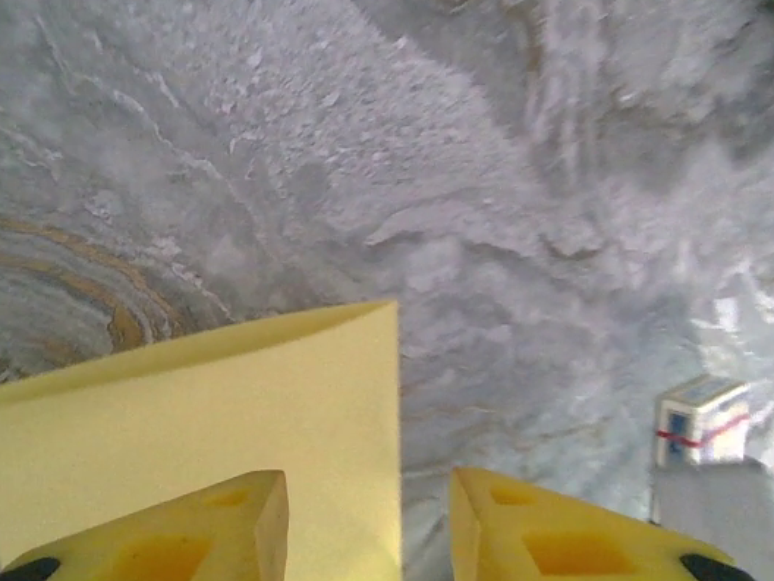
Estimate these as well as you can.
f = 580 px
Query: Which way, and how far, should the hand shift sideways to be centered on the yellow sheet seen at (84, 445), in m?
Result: Left by 0.058 m.
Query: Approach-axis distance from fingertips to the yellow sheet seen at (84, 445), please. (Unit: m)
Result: 0.022 m.
